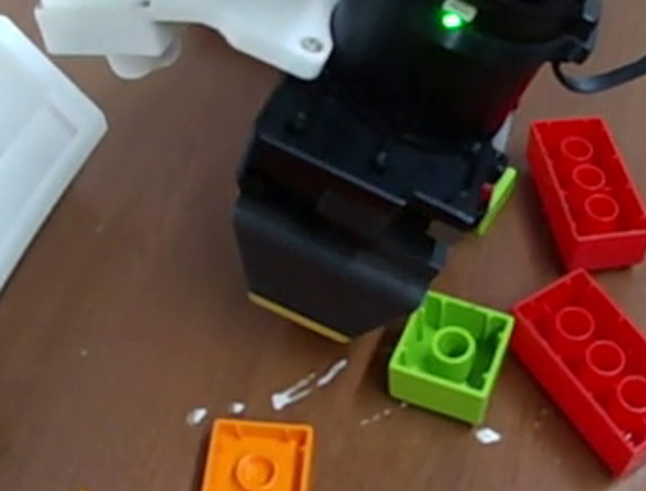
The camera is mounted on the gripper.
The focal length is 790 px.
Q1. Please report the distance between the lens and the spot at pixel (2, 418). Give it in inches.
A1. 10.5 inches

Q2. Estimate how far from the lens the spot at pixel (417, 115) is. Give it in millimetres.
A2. 200 millimetres

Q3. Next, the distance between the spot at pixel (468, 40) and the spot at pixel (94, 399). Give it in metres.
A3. 0.179 metres

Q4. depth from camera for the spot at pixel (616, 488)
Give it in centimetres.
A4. 23.3 centimetres

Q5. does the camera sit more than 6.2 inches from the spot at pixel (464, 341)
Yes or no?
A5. Yes

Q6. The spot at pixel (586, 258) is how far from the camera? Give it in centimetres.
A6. 27.9 centimetres

